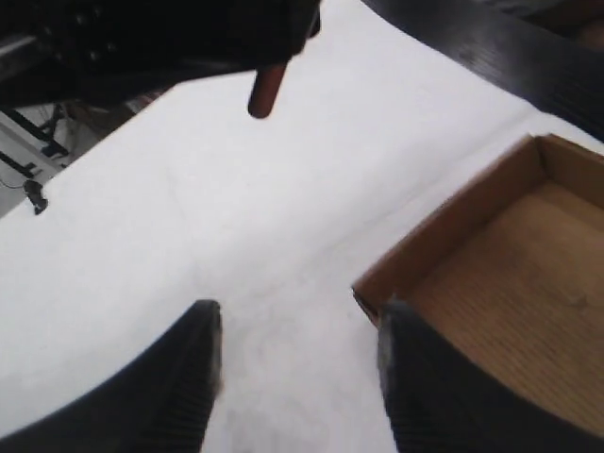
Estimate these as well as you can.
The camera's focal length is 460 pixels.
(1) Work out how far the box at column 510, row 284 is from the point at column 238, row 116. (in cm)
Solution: 35.5
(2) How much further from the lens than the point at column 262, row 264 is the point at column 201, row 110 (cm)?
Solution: 18.8
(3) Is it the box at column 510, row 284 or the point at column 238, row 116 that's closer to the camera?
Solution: box at column 510, row 284
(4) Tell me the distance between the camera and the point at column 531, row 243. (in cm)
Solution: 29.8
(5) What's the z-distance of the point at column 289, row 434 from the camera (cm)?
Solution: 30.3
